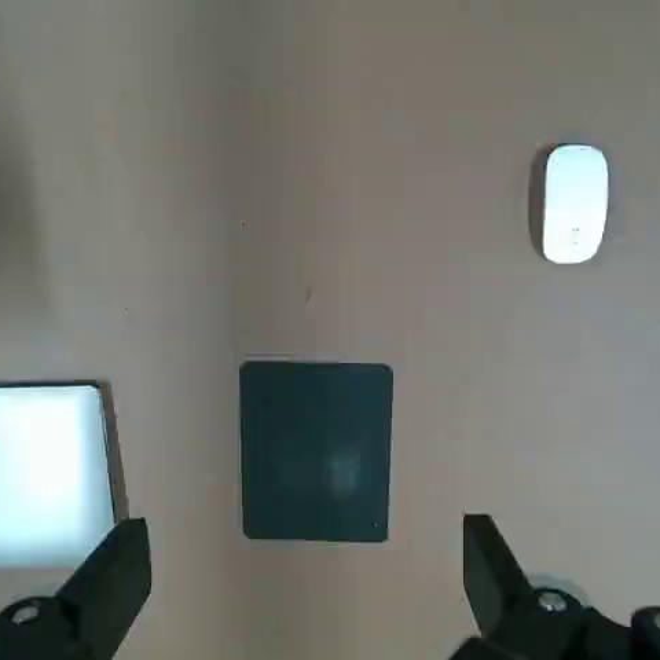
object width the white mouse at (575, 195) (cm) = 6.0
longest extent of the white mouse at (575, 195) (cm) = 11.2
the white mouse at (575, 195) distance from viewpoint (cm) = 50.6
